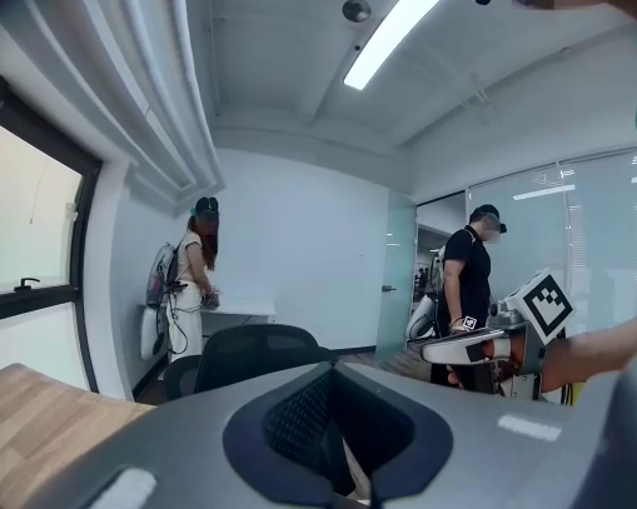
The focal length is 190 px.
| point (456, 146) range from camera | 2.06 m |
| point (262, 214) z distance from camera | 2.12 m |
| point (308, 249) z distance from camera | 2.25 m |
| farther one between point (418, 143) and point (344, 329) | point (418, 143) |
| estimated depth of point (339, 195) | 2.42 m |
